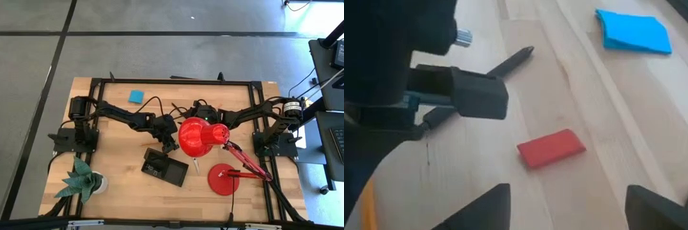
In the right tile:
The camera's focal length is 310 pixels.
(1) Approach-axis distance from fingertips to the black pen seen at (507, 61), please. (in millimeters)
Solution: 196
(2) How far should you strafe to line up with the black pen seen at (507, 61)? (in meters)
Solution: left by 0.040
